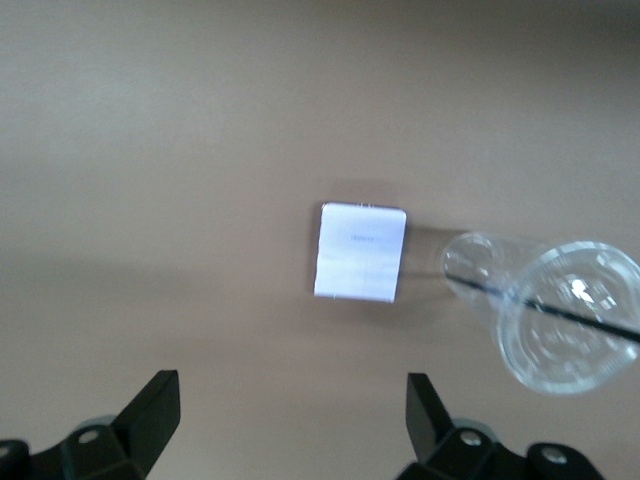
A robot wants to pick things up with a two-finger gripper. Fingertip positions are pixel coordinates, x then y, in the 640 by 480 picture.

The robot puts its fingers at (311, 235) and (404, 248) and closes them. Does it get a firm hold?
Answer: Yes

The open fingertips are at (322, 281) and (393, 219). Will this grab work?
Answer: No

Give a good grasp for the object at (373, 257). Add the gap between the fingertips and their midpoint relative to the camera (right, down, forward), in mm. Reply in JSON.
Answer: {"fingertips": [[309, 246], [404, 254]], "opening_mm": 90, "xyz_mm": [33, 8, 358]}

